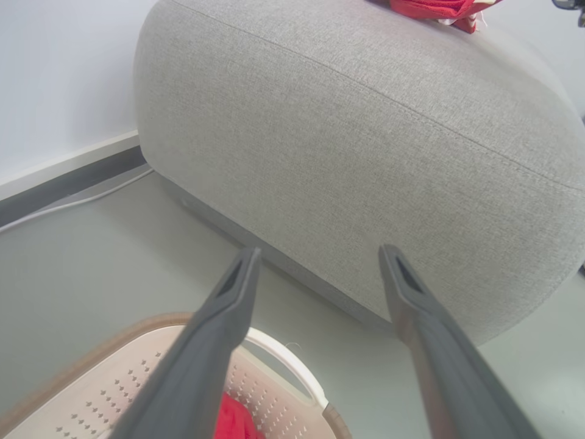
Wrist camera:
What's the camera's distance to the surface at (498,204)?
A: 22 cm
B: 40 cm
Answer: A
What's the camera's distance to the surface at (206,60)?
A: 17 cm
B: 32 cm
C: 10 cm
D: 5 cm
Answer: B
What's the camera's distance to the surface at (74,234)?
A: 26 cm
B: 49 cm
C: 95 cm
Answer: B
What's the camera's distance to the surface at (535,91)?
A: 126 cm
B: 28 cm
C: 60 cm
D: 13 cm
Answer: B
